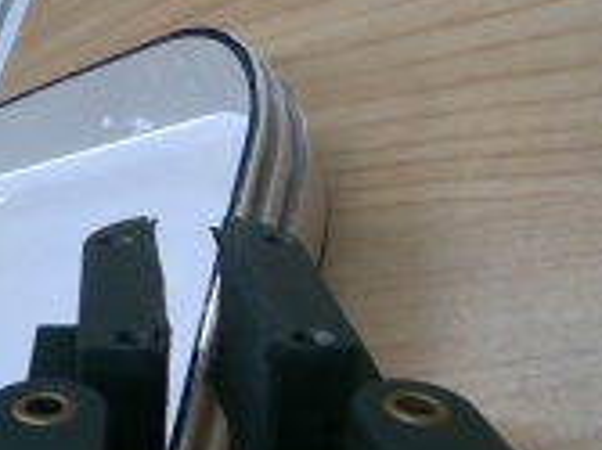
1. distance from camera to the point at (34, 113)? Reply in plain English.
Estimated at 7.6in.
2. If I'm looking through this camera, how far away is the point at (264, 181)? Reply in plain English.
Roughly 4.4in from the viewpoint.
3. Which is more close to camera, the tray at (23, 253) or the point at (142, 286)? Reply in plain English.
The point at (142, 286), I think.
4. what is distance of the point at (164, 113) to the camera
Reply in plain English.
Depth: 7.0in.
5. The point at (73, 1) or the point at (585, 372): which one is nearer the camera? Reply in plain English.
The point at (585, 372), it seems.
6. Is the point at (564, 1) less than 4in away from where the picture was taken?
nope
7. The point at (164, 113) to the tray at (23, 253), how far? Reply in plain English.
About 2.1in, straight-line.
